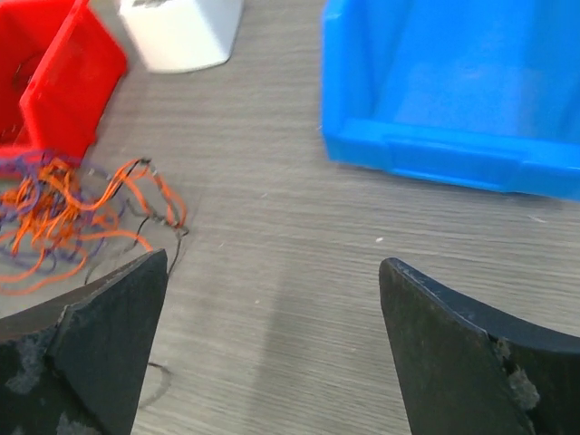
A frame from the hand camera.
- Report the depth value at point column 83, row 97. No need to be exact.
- 36 cm.
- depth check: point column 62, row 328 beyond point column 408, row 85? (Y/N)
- N.
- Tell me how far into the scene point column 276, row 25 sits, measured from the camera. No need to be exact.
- 38 cm.
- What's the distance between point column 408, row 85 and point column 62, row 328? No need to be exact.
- 30 cm.
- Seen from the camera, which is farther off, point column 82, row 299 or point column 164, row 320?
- Point column 164, row 320.
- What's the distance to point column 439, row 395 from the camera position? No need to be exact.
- 10 cm.
